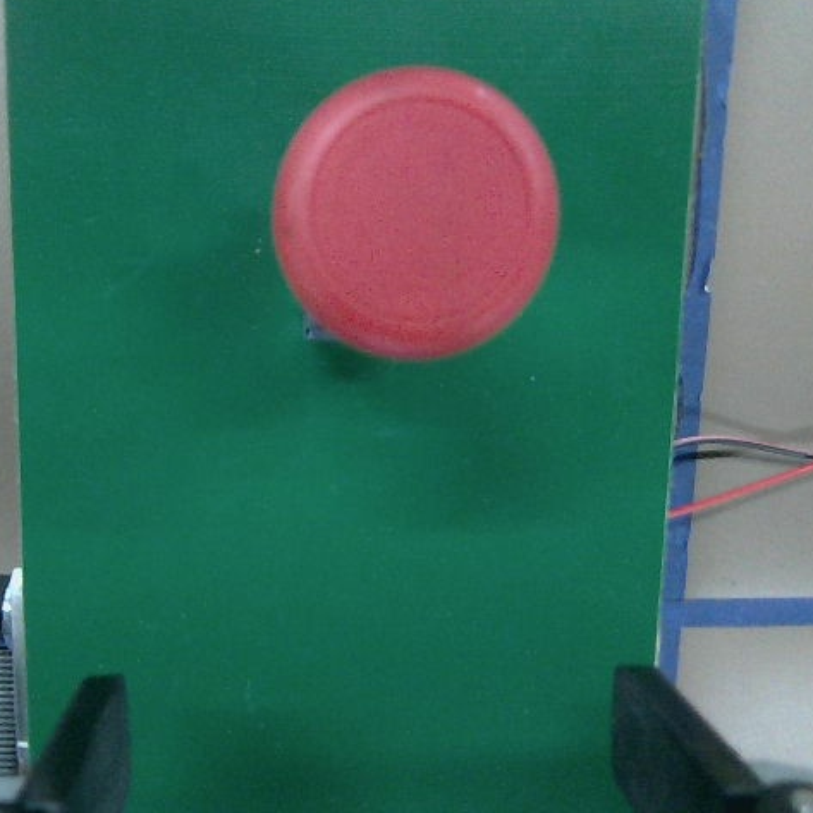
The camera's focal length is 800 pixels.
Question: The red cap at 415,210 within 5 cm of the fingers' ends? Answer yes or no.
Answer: no

